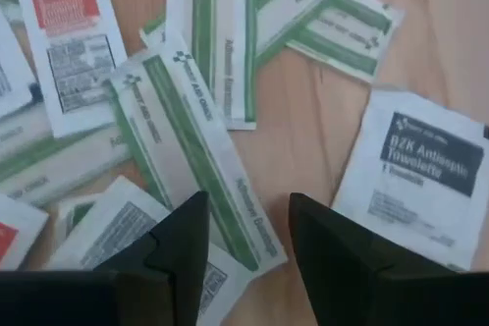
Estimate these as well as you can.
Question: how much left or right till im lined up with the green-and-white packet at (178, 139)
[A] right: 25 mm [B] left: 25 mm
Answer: [B]

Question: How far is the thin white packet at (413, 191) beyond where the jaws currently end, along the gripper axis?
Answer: 8 mm

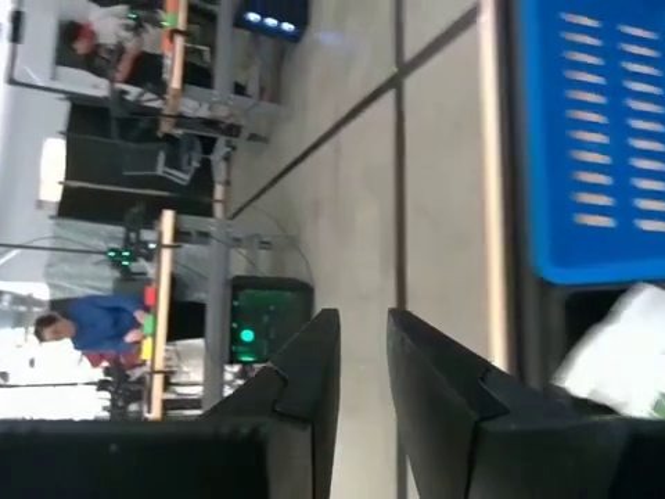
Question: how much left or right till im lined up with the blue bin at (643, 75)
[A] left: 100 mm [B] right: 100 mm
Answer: [B]

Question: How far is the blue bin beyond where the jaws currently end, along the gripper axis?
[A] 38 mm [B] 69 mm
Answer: [B]

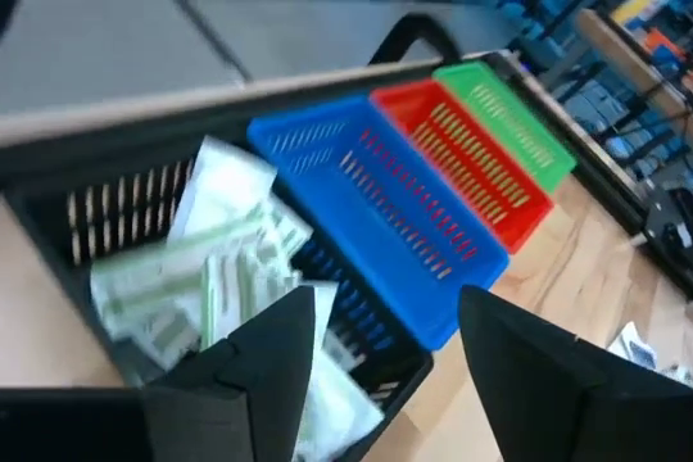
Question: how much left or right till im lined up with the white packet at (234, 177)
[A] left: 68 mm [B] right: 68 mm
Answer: [A]

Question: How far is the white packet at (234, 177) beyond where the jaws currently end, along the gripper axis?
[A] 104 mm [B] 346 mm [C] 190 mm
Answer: [A]

